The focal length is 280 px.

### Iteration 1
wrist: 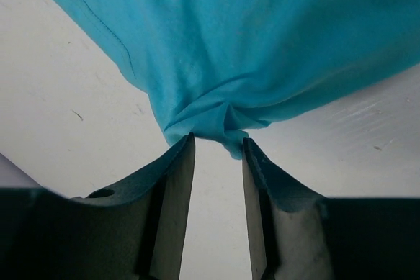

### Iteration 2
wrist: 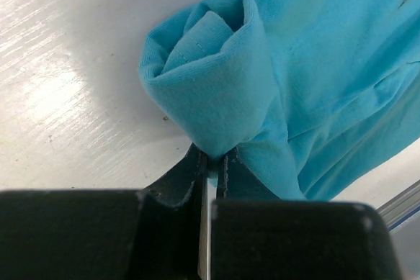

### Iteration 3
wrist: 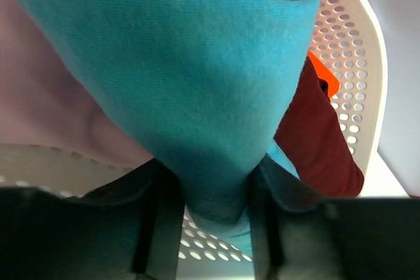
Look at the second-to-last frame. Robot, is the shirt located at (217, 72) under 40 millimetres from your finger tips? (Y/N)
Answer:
N
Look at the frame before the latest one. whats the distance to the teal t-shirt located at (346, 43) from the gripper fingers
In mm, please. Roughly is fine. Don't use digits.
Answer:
eighty-nine millimetres
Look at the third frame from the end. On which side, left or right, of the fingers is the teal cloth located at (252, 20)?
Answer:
right
